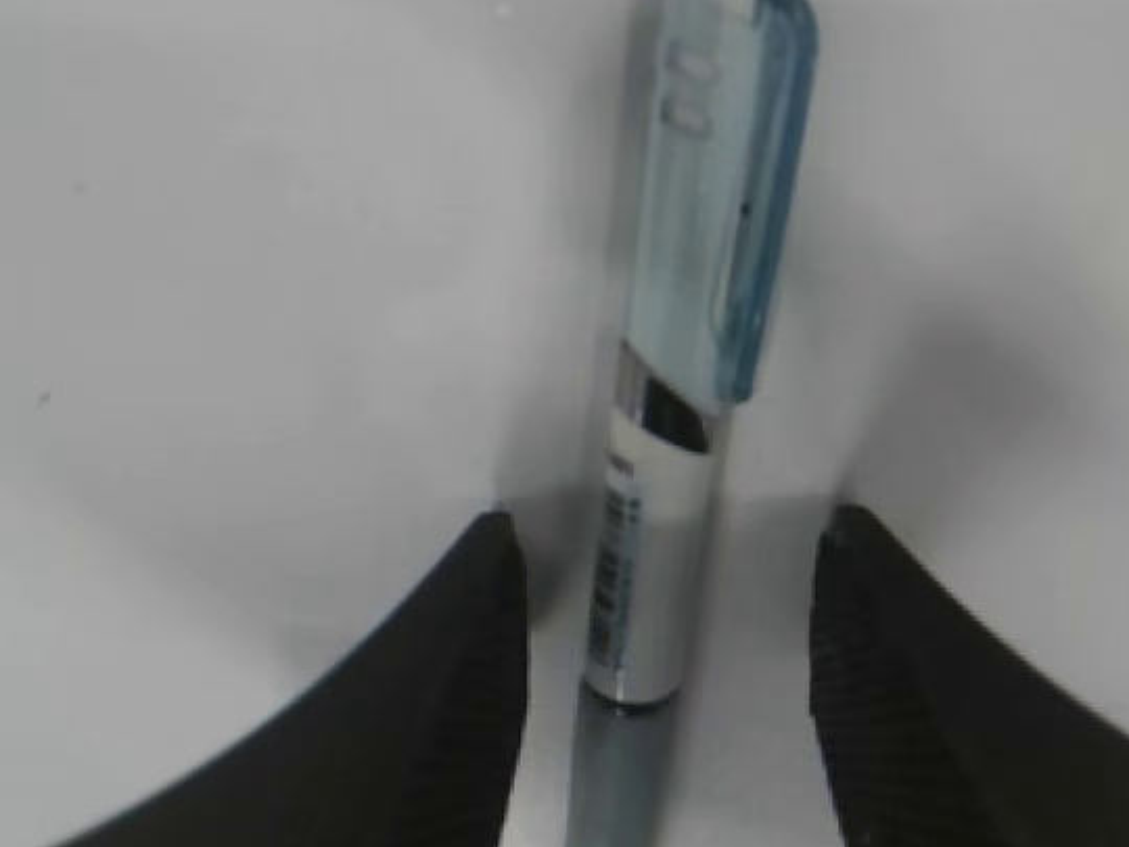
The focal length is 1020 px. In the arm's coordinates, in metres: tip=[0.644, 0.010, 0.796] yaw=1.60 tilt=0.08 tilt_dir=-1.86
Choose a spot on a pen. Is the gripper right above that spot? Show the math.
Pen: pixel (690, 429)
Going straight down, the gripper lands at: (663, 540)
Offset right in the image ≈ 0.004 m
Offset up in the image ≈ 0.018 m
Image right, in the arm's axes = (cos(yaw), sin(yaw)) = (cos(1.60), sin(1.60)) = (-0.029, 1.000)
Image up, in the arm's axes = (-sin(yaw), cos(yaw)) = (-1.000, -0.029)
Move = offset right · image right + offset up · image up = 0.004 · (-0.029, 1.000) + 0.018 · (-1.000, -0.029) = (-0.018, 0.003) m
Target = tip + move = (0.644, 0.010) + (-0.018, 0.003) = (0.626, 0.013) m
Length of the move = √((-0.018)² + 0.003²) = 0.018 m
Lined up (within 0.02 m)? 0.018 < 0.02, so yes
